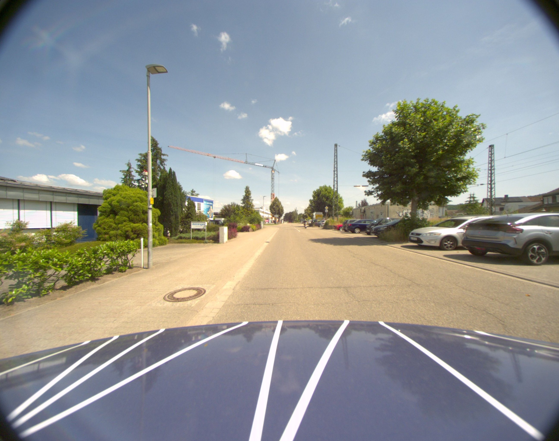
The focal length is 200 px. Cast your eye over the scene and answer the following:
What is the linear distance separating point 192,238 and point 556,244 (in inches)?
663

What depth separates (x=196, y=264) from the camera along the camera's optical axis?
7.42 meters

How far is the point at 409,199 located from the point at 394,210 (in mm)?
13088

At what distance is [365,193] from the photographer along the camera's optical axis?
14.3 metres

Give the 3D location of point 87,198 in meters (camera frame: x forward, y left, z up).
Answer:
(12.24, 12.02, 1.53)

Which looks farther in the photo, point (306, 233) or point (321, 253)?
point (306, 233)

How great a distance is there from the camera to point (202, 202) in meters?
38.9

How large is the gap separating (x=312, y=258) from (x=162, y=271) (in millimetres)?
5614

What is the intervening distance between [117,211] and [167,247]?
332 centimetres

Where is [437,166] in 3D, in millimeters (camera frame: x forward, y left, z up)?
(10814, -8632, 3101)

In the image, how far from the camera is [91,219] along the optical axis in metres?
12.8

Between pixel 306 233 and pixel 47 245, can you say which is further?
pixel 306 233

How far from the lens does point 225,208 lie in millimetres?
43219

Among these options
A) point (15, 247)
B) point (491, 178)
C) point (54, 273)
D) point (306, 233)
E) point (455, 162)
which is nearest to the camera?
point (54, 273)

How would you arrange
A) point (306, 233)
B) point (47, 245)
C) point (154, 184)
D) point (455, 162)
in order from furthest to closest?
point (306, 233) → point (154, 184) → point (455, 162) → point (47, 245)

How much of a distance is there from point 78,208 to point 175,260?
9265 mm

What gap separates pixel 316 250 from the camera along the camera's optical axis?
10514mm

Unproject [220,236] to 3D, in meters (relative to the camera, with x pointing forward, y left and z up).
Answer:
(13.13, 4.04, -0.91)

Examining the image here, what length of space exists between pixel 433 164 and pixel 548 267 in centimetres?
666

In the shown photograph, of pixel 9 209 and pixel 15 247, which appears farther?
pixel 9 209

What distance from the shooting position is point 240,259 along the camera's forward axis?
27.4ft

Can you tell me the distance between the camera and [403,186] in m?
12.0

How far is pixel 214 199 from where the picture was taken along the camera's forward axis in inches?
1673
